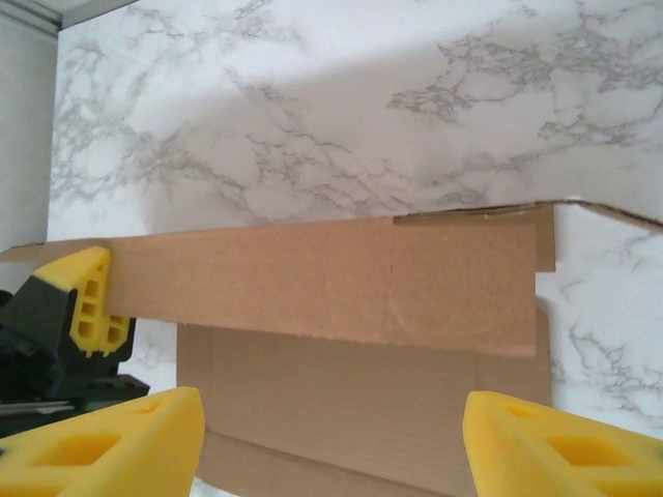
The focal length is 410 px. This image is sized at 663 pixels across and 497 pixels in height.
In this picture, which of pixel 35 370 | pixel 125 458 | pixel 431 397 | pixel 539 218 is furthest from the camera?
pixel 431 397

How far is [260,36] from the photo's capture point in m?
0.404

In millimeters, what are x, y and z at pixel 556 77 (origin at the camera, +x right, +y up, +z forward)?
(151, 117, 270)

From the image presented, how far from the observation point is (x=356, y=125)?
347 mm

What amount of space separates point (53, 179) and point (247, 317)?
1.901 feet

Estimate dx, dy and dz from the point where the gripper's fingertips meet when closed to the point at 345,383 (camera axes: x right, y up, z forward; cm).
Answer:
(1.2, -7.7, 25.6)

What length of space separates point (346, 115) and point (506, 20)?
0.137 meters

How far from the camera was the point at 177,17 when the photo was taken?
18.45 inches

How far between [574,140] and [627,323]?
0.121m

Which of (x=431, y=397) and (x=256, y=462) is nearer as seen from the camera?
(x=431, y=397)

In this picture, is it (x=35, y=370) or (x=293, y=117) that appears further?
(x=293, y=117)

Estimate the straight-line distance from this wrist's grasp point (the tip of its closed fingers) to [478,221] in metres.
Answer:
0.090

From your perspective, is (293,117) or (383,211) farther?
(293,117)

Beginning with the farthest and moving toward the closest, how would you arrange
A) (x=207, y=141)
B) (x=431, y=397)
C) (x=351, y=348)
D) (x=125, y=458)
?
(x=207, y=141), (x=351, y=348), (x=431, y=397), (x=125, y=458)

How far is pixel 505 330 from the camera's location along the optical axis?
0.137 m

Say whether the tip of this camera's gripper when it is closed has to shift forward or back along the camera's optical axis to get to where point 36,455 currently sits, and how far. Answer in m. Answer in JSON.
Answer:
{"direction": "back", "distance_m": 0.030}

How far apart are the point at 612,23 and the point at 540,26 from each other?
4.2cm

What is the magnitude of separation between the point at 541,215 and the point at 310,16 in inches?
10.64

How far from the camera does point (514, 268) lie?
140 mm

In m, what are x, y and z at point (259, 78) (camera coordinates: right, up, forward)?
(-0.071, 0.173, 0.404)

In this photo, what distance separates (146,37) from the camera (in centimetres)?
49.9

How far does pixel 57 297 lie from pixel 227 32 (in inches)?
12.98

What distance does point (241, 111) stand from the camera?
41.5cm

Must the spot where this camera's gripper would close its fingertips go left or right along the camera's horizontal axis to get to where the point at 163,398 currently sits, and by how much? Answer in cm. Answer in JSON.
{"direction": "left", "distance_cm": 3.5}

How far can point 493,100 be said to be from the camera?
291 millimetres

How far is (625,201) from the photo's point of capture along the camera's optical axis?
0.250 meters

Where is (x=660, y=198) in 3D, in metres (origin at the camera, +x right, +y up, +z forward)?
(0.197, 0.032, 0.242)
